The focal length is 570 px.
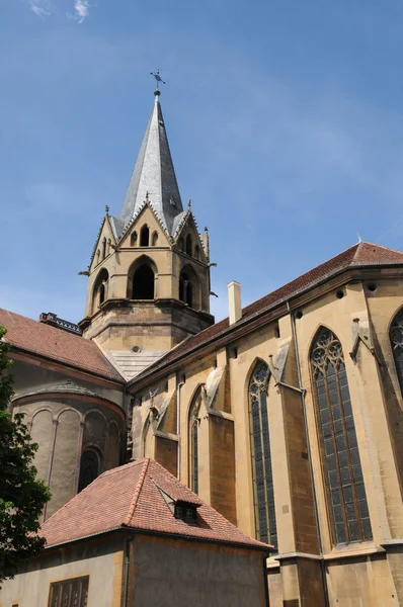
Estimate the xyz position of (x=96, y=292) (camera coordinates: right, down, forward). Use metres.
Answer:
(-6.34, -0.64, 34.50)

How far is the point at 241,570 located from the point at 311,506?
5067 mm

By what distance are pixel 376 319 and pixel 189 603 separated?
10.4 meters

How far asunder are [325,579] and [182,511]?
589 cm

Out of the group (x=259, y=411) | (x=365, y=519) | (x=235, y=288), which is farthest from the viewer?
(x=235, y=288)

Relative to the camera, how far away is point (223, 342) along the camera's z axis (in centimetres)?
2258

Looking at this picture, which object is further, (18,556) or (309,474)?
(309,474)

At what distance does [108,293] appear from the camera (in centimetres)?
3266

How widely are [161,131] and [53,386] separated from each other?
23.8 meters

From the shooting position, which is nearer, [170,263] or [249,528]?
[249,528]

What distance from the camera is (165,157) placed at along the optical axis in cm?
3925

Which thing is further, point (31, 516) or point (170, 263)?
point (170, 263)

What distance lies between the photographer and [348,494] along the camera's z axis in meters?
16.3

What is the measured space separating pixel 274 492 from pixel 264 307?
7.60 meters

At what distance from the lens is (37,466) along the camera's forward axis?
2070cm

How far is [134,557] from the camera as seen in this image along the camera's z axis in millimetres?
10469

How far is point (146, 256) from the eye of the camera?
110 ft

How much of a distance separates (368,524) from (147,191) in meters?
25.6

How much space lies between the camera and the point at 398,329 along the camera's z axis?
58.3ft

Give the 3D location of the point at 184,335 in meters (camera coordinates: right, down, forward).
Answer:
(-0.92, 1.77, 31.55)

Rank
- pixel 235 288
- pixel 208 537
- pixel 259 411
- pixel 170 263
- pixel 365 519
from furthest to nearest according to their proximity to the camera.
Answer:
1. pixel 170 263
2. pixel 235 288
3. pixel 259 411
4. pixel 365 519
5. pixel 208 537

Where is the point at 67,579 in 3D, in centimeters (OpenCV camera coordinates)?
(-268, 552, 1139)

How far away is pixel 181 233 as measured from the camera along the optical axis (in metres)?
34.8
